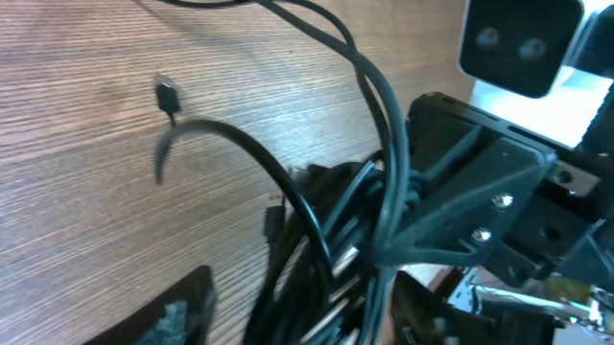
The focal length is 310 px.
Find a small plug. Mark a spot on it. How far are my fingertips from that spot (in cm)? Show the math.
Where the fingertips would meet: at (304, 283), depth ≈ 9.5 cm
Small plug: at (167, 95), depth ≈ 22.8 cm
Ahead = object depth - fingertip depth = 22.8 - 9.5 = 13.3 cm
Right of the fingertips ≈ -10.2 cm
Down from the fingertips ≈ -9.1 cm
Distance = sqrt(ahead^2 + right^2 + down^2) = sqrt(13.3^2 + (-10.2)^2 + (-9.1)^2) = 19.1 cm
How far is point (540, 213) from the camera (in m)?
0.142
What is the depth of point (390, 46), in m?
0.417
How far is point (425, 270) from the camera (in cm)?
46.6
